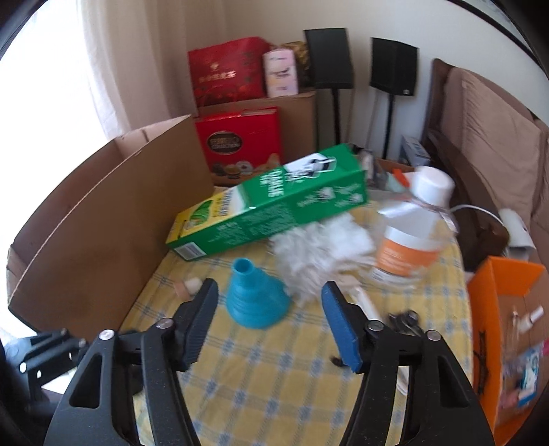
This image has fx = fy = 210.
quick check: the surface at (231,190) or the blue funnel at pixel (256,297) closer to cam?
blue funnel at pixel (256,297)
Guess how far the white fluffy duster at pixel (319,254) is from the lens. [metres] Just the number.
0.188
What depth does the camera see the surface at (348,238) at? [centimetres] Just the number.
18.7
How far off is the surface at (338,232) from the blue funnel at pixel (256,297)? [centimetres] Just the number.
9.8
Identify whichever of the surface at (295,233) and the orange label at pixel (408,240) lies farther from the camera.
surface at (295,233)
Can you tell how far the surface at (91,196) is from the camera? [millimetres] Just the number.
150
